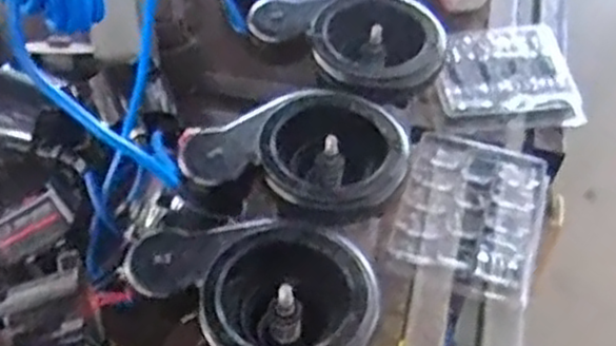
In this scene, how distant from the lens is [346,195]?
56.8cm

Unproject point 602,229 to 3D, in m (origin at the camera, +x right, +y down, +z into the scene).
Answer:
(0.681, 0.130, 1.783)

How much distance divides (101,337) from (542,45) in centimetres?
58.3

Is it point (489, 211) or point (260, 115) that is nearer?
point (260, 115)

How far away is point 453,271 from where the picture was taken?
713 millimetres

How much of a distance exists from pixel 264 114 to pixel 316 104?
0.137 feet

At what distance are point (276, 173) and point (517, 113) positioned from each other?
40.1 centimetres

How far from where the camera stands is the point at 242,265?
20.88 inches

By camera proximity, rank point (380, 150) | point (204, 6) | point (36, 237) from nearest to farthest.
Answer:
point (380, 150), point (36, 237), point (204, 6)

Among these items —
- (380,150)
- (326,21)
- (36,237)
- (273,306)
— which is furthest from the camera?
(36,237)

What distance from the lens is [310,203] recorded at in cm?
55.9

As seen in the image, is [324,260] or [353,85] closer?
[324,260]

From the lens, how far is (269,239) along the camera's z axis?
0.527 m

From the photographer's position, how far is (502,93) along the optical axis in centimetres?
85.6

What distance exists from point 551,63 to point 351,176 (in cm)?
39.4

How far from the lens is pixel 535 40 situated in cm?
90.4

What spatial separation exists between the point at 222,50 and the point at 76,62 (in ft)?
0.608

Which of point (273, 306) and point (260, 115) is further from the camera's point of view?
point (260, 115)

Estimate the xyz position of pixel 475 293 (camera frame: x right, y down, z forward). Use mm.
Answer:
(154, 111, 712)

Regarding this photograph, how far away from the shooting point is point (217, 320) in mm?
487

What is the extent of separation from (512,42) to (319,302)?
1.654 ft

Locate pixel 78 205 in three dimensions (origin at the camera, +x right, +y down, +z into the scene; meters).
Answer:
(-0.217, 0.031, 0.743)

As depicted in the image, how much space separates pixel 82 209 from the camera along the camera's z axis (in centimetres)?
73.4
